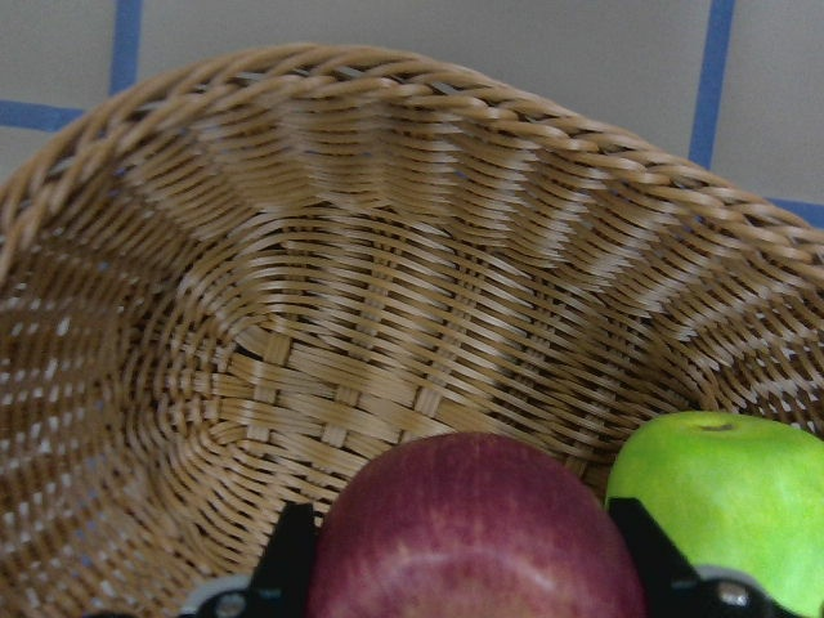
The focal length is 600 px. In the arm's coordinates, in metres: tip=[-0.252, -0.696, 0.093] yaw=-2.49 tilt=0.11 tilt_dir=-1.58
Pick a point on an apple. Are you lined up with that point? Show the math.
Apple: pixel (456, 524)
Going straight down, the gripper lands at: (459, 526)
Gap right in the picture ≈ -0.006 m
Gap up in the picture ≈ 0.016 m
Picture right, in the arm's axes = (cos(yaw), sin(yaw)) = (cos(-2.49), sin(-2.49)) = (-0.795, -0.606)
Picture up, in the arm's axes = (-sin(yaw), cos(yaw)) = (0.606, -0.795)
Move = gap right × picture right + gap up × picture up = -0.006 × (-0.795, -0.606) + 0.016 × (0.606, -0.795) = (0.014, -0.009) m
New position = tip + move = (-0.252, -0.696) + (0.014, -0.009) = (-0.238, -0.705) m
Length of the move = √(0.014² + (-0.009)²) = 0.017 m
Lined up (within 0.02 m)? 0.017 < 0.02, so yes
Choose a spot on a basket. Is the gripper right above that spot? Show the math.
Basket: pixel (296, 260)
Going straight down, the gripper lands at: (459, 526)
Gap right in the picture ≈ -0.051 m
Gap up in the picture ≈ 0.077 m
Picture right, in the arm's axes = (cos(yaw), sin(yaw)) = (cos(-2.49), sin(-2.49)) = (-0.795, -0.606)
Picture up, in the arm's axes = (-sin(yaw), cos(yaw)) = (0.606, -0.795)
Move = gap right × picture right + gap up × picture up = -0.051 × (-0.795, -0.606) + 0.077 × (0.606, -0.795) = (0.087, -0.030) m
New position = tip + move = (-0.252, -0.696) + (0.087, -0.030) = (-0.165, -0.726) m
Length of the move = √(0.087² + (-0.030)²) = 0.092 m
Lined up (within 0.02 m)? 0.092 ≥ 0.02, so no
